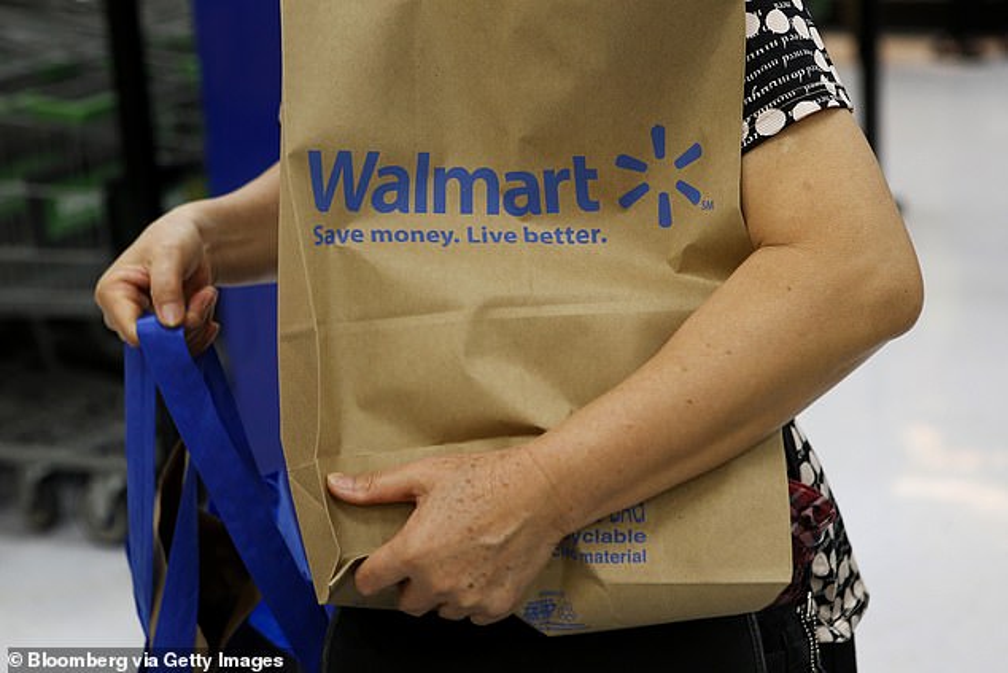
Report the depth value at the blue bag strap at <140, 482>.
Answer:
Depth: 143.3 centimetres.
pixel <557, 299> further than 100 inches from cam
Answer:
No
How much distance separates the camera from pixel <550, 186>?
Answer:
I'd estimate 127.6 centimetres.
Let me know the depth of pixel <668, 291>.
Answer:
Depth: 128.2 centimetres.
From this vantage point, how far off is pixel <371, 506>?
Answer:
I'd say 128.4 centimetres.
